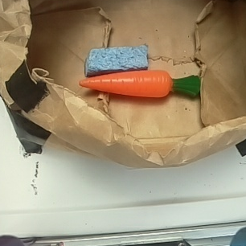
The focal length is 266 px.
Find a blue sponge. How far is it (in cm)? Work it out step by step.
Position in the image: (116, 58)
Edges: (85, 63), (148, 58)
Size in pixels = √((148 - 85)² + (63 - 58)²) = 63 px
Physical size ≈ 6.7 cm
Depth = focal length · physical size / size in pixels = 266 · 6.7 / 63 = 28.3 cm
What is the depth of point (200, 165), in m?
0.287
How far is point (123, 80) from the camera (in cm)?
27.1
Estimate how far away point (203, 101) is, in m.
0.282
